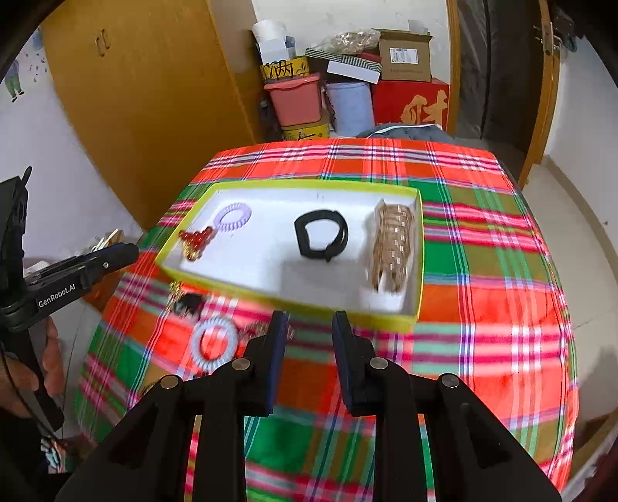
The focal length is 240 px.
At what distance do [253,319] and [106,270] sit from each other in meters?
0.142

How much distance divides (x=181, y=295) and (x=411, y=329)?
0.743 feet

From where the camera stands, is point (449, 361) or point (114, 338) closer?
point (449, 361)

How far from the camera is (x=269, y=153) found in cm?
40.4

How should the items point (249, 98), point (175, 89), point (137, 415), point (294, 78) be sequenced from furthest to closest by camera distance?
1. point (294, 78)
2. point (249, 98)
3. point (175, 89)
4. point (137, 415)

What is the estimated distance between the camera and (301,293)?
21.8cm

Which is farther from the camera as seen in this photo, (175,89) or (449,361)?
(175,89)

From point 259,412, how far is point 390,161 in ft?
1.177

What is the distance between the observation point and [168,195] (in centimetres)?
90.6

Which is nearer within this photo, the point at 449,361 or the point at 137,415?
the point at 137,415

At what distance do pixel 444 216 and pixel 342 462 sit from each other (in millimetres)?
268

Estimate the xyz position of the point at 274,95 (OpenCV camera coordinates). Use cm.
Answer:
(-13.2, -65.1, 77.5)

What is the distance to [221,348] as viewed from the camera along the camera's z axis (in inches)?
7.81

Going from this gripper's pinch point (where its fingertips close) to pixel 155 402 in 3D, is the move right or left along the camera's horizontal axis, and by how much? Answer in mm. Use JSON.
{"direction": "left", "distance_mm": 50}

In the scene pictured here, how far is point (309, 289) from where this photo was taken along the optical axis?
0.219 metres

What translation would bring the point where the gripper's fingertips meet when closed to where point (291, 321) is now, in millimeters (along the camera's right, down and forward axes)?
(-15, 18, 75)

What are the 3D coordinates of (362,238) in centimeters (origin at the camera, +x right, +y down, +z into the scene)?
(5.8, -2.2, 24.4)

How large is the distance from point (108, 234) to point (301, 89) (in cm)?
99.2

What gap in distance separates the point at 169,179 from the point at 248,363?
101.4 centimetres

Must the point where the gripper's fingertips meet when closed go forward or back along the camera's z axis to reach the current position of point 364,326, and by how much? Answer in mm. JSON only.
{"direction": "forward", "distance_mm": 56}

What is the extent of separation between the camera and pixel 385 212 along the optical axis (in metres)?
0.196

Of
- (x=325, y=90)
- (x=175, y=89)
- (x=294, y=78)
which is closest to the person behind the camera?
(x=175, y=89)

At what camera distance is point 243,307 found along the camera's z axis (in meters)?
0.221

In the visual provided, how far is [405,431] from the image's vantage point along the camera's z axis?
47mm

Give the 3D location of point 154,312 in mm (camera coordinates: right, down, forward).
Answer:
(-183, 63, 237)

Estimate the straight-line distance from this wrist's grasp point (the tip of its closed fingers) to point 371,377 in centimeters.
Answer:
6.0

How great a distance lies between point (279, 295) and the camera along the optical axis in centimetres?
22.1
